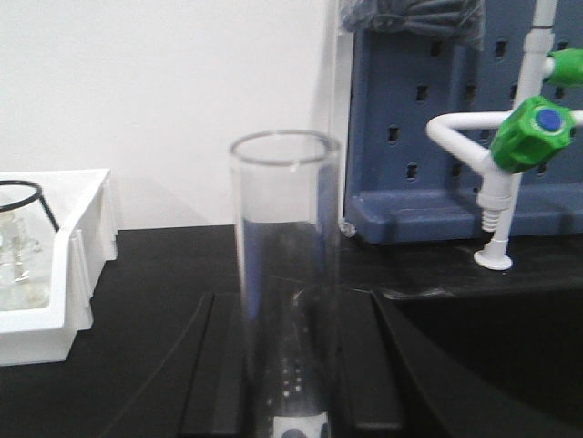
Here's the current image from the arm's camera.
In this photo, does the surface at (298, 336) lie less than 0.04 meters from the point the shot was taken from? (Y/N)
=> N
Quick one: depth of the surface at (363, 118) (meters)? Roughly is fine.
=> Around 0.61 meters
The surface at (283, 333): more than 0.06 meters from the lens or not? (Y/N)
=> Y
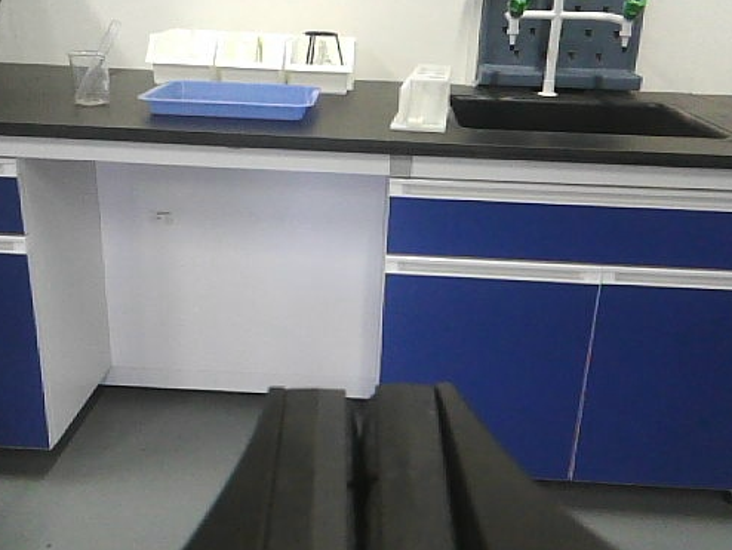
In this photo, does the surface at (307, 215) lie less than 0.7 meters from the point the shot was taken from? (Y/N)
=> N
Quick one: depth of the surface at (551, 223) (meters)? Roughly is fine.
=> Around 1.29 meters
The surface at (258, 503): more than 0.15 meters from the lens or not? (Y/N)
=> N
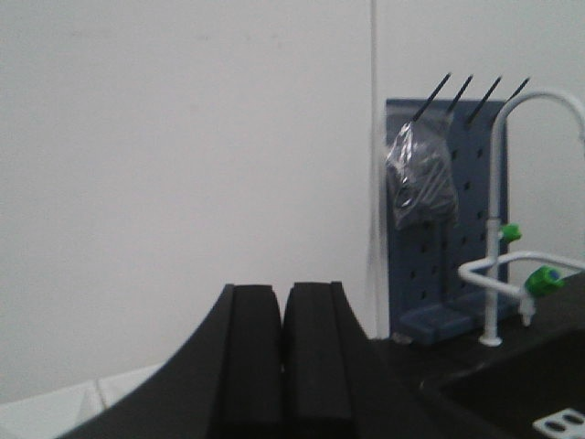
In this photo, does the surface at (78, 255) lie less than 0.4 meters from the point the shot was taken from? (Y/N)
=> N
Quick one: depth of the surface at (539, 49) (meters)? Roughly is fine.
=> Around 1.21 meters
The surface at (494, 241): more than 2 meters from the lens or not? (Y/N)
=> N
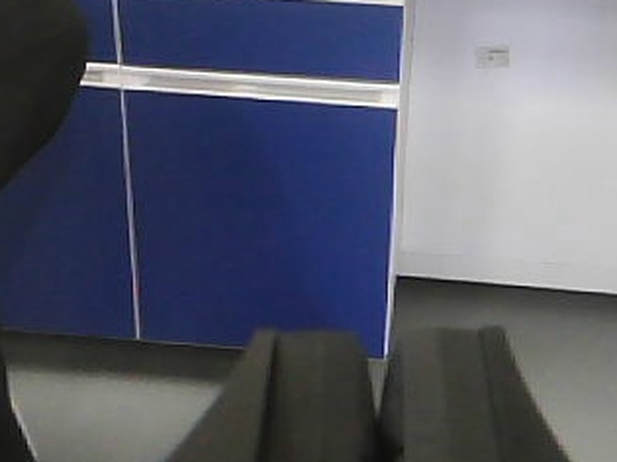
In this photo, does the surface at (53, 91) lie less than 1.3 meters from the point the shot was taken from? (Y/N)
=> Y
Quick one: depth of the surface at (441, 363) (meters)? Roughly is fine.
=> Around 0.10 meters
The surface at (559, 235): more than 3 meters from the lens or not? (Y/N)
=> N
